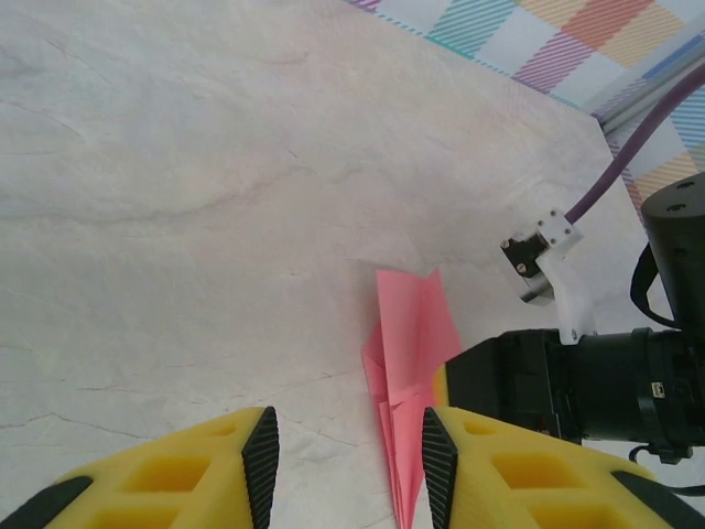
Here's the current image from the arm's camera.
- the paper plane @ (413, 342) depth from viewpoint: 350 millimetres
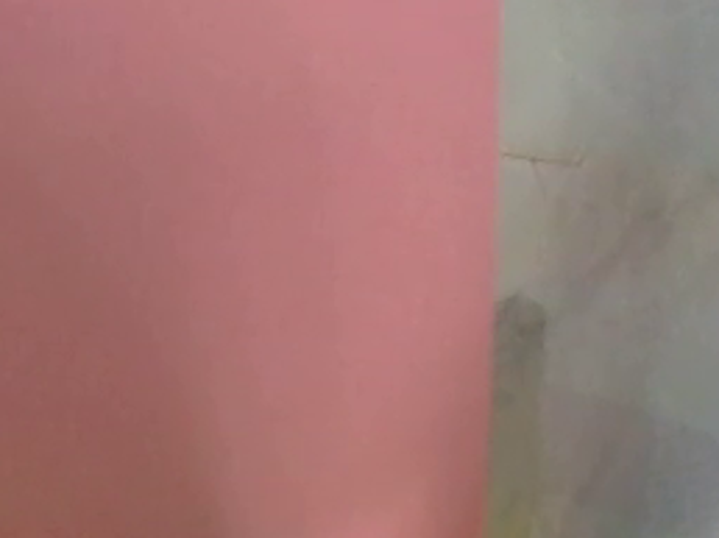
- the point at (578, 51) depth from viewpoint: 120 millimetres
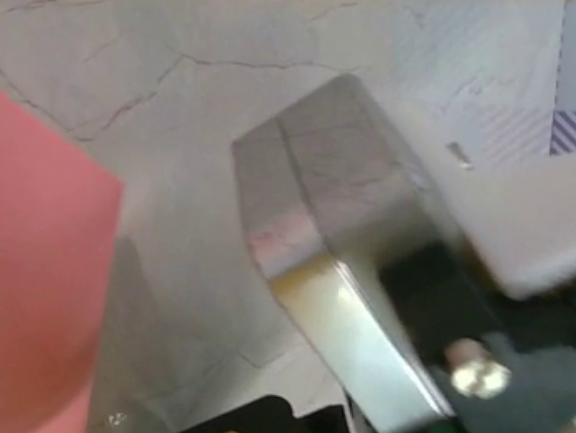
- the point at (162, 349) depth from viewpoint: 157 millimetres
